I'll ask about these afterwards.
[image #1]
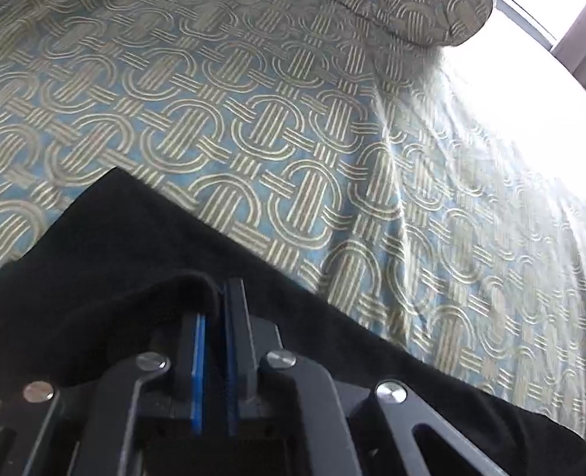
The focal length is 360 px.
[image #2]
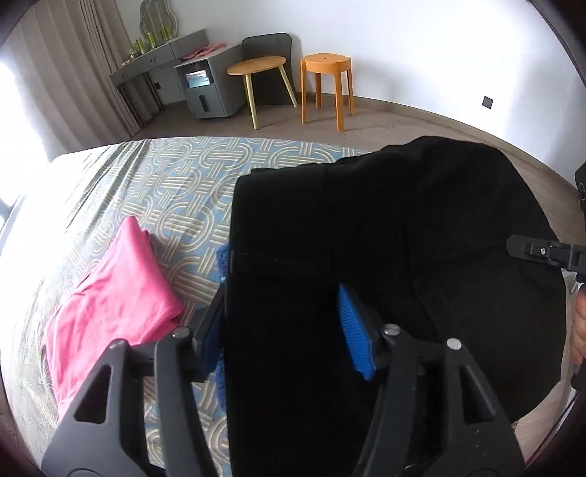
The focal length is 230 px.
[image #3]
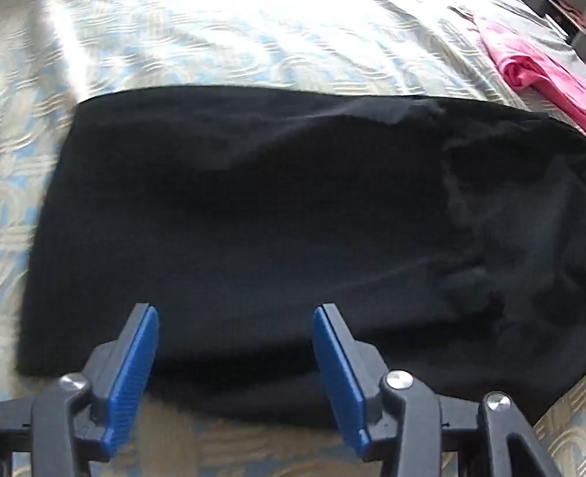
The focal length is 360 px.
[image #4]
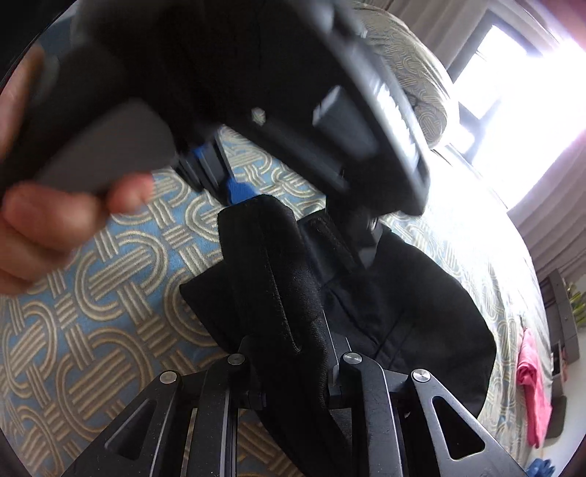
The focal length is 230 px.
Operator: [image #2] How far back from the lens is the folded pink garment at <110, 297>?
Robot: ~16.8cm.
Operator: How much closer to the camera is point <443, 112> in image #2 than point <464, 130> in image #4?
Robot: 32.1cm.
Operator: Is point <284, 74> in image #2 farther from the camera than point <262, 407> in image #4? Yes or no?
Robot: Yes.
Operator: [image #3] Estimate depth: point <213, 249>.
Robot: ~17.0cm.
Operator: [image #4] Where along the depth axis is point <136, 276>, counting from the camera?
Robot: ~14.4cm.
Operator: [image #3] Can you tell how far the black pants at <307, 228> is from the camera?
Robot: ~18.6cm.
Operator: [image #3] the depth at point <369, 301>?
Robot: ~17.5cm.
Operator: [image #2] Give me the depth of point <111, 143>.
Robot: ~155.5cm.
